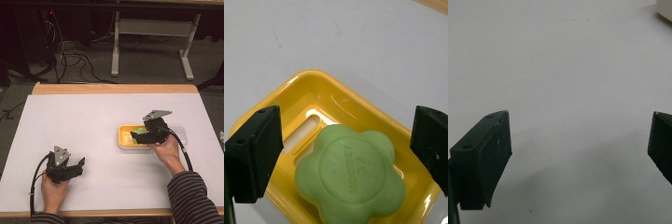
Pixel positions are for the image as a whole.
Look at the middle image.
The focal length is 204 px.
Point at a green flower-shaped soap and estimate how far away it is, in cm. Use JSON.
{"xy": [349, 177], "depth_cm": 11.2}
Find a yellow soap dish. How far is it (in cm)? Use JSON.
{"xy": [309, 93], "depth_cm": 17.4}
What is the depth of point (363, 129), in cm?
16.0
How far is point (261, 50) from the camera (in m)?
0.227
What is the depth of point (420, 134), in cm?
9.0
